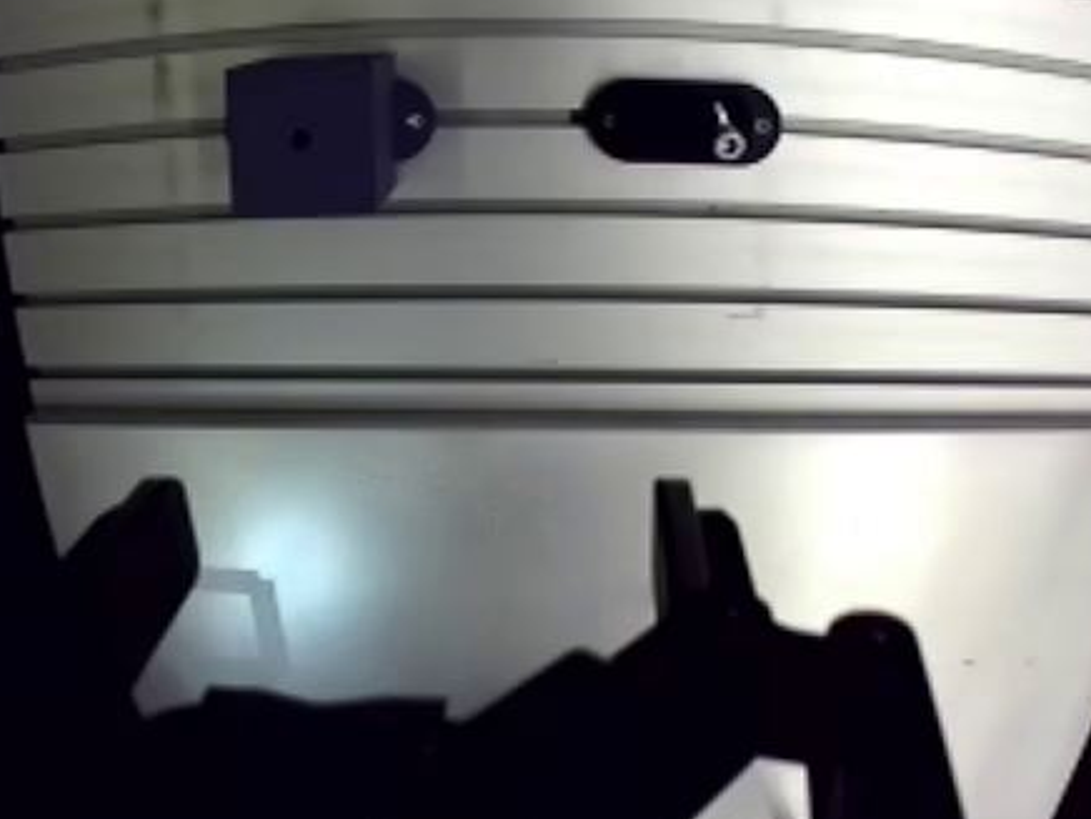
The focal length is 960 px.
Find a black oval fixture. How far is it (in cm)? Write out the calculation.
Location: (654, 118)
Edges: (576, 118), (779, 125)
Size in pixels = √((779 - 576)² + (125 - 118)²) = 203 px
Real size ≈ 10.9 cm
Depth = focal length × real size / size in pixels = 960 × 10.9 / 203 = 51.5 cm
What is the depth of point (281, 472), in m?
0.571
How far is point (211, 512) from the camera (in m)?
0.581
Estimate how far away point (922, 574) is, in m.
0.614
